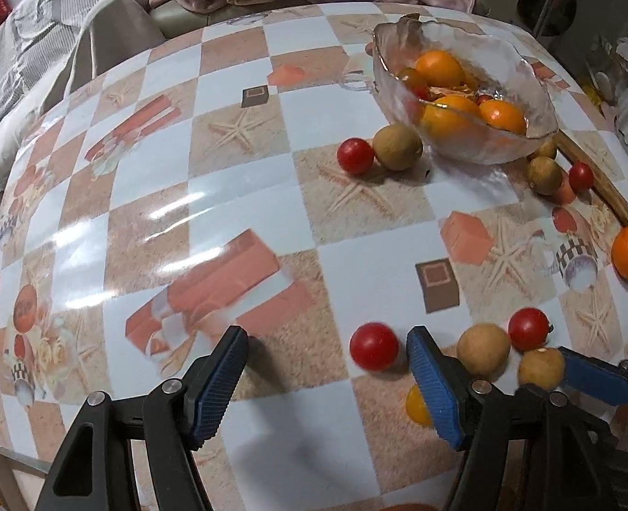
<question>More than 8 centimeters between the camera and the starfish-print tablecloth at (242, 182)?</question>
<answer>Yes</answer>
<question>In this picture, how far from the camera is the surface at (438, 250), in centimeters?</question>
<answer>Depth: 13.4 centimeters.</answer>
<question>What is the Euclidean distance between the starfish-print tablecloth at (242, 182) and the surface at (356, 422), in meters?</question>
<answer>Close to 0.138 meters.</answer>
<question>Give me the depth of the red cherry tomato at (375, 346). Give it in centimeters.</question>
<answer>The depth is 10.7 centimeters.</answer>
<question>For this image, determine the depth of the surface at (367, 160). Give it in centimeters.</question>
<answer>About 14.1 centimeters from the camera.</answer>
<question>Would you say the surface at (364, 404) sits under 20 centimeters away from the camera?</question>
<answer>Yes</answer>
